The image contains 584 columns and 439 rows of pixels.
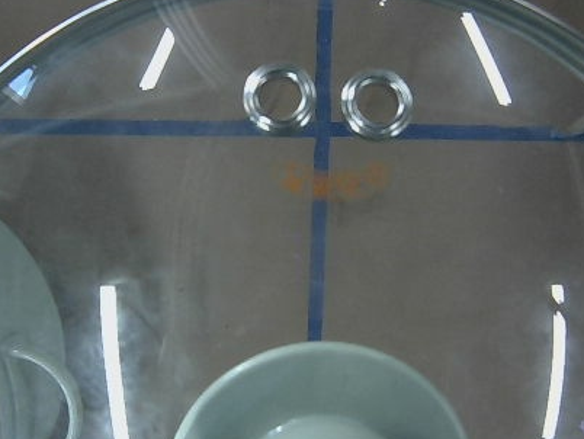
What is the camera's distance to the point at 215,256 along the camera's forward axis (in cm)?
45.2

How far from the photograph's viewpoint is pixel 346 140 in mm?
443

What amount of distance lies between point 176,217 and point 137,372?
4.20 inches

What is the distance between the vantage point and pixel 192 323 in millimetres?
457

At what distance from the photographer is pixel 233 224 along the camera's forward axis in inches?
17.62

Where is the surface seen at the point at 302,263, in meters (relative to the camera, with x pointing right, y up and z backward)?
(0.007, -0.030, -0.454)

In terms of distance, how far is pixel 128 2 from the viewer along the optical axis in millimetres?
179

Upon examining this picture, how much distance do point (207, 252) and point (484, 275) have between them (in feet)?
0.625

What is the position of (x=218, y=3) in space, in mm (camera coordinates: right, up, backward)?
(-20, 58, -184)

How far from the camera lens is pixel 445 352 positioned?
0.469 metres

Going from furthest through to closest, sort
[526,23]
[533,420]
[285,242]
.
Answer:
1. [533,420]
2. [285,242]
3. [526,23]

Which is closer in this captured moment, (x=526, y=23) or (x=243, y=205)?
(x=526, y=23)

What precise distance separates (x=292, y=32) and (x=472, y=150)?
0.463ft

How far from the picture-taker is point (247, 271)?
1.481 feet

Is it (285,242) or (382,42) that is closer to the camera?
(382,42)

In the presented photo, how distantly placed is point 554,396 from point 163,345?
0.912ft

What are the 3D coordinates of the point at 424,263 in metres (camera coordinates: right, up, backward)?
(0.091, -0.030, -0.460)

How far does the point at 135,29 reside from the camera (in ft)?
0.594

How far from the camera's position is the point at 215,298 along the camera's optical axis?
456mm

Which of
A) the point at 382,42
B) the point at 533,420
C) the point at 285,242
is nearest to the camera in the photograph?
the point at 382,42

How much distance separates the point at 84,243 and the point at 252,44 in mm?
172

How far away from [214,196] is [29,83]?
277 millimetres
